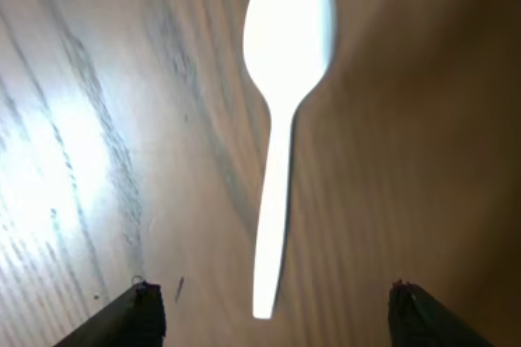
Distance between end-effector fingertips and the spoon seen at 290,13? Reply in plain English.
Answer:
Looks like 4.8 inches.
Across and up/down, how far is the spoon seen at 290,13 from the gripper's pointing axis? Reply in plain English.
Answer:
The gripper should go 0.3 inches right and 1.6 inches up.
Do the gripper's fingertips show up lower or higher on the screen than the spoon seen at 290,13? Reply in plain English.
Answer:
The gripper's fingertips are lower in the shot.
